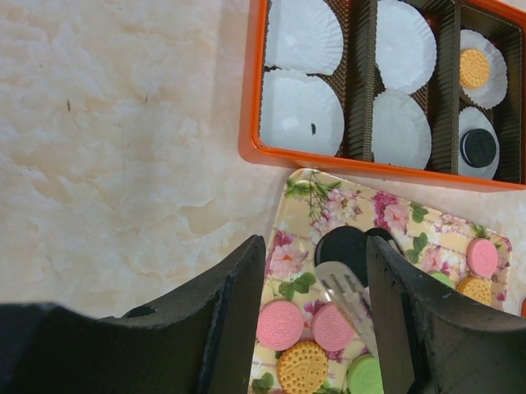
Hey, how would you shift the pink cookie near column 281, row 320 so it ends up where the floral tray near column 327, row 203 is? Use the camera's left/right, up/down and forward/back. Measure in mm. right 42 mm, up 105 mm and forward 30 mm
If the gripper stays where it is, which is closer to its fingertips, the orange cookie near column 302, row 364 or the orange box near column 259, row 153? the orange box
